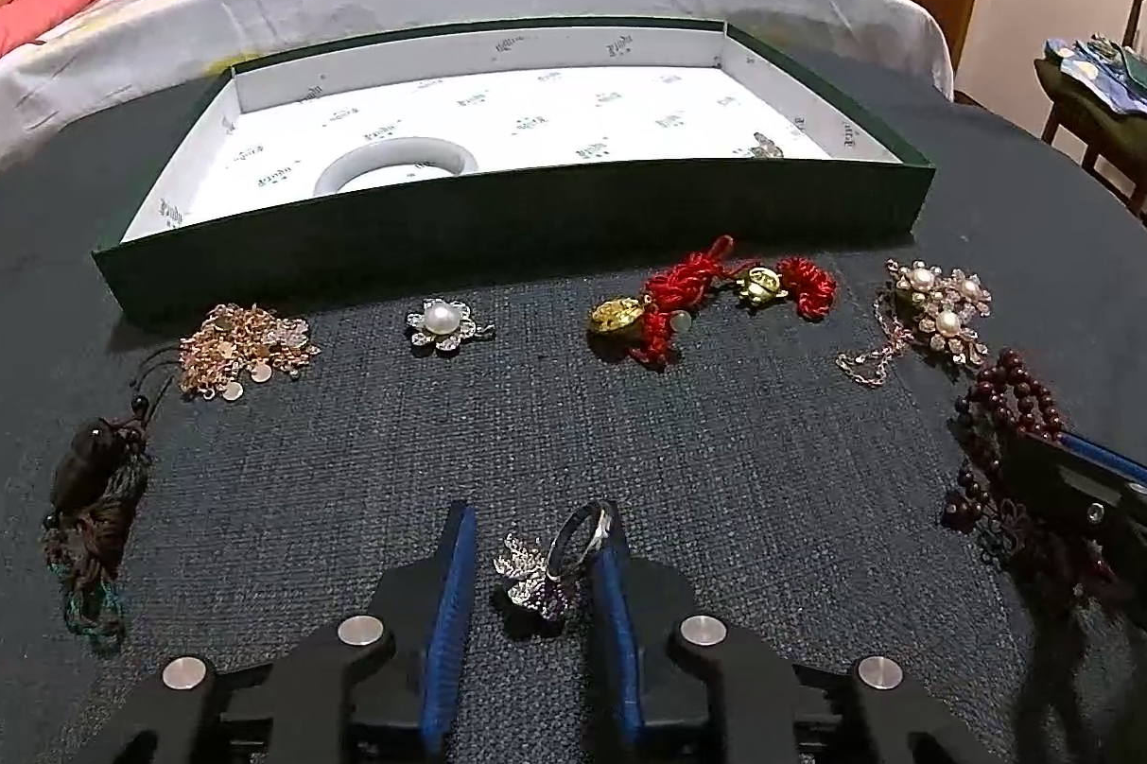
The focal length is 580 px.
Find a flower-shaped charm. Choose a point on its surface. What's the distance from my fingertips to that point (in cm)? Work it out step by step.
Where the fingertips would meet: pixel (534, 530), depth ≈ 13.1 cm
Flower-shaped charm: pixel (447, 323), depth ≈ 16.7 cm
Forward = object depth − fingertip depth = 16.7 − 13.1 = 3.6 cm
Right of the fingertips ≈ -2.5 cm
Down from the fingertips ≈ -5.0 cm
Total distance = √(forward² + right² + down²) = √(3.6² + (-2.5)² + (-5.0)²) = 6.6 cm
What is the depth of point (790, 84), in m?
0.281
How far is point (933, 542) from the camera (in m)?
0.122
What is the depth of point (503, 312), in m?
0.179
